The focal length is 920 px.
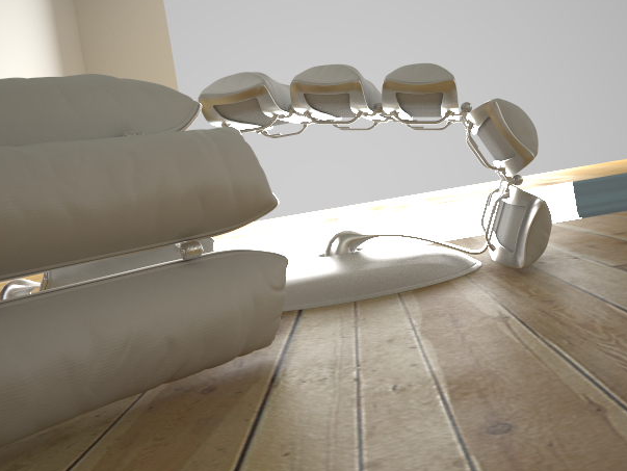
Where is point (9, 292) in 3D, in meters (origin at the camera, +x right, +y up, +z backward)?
(-0.69, -0.13, -2.12)

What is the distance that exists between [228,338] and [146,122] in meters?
0.30

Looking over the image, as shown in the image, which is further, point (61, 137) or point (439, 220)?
point (439, 220)

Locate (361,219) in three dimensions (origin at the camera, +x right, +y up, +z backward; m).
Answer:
(0.24, 0.08, -4.62)

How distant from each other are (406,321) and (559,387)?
491 millimetres

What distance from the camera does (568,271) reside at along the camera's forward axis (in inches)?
59.2

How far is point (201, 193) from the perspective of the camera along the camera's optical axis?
106 centimetres

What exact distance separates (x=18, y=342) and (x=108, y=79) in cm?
41

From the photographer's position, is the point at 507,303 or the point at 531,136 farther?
the point at 531,136

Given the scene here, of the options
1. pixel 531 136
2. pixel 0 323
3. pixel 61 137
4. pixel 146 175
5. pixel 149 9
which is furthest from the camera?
pixel 149 9

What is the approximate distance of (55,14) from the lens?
22.9 ft

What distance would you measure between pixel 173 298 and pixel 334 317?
47cm

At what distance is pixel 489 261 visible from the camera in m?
1.85

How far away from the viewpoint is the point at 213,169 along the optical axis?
1.07m

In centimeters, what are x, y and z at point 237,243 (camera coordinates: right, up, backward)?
(-35, -4, -433)

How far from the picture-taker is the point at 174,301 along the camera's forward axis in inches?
40.1

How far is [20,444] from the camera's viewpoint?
0.95 m

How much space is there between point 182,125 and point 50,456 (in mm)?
492

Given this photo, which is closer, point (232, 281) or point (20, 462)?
point (20, 462)

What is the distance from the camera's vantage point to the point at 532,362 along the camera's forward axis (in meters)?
0.92

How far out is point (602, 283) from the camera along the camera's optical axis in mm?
1328

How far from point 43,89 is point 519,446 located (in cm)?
69

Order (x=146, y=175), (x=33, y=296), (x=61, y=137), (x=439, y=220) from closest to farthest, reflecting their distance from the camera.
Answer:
(x=33, y=296) → (x=146, y=175) → (x=61, y=137) → (x=439, y=220)
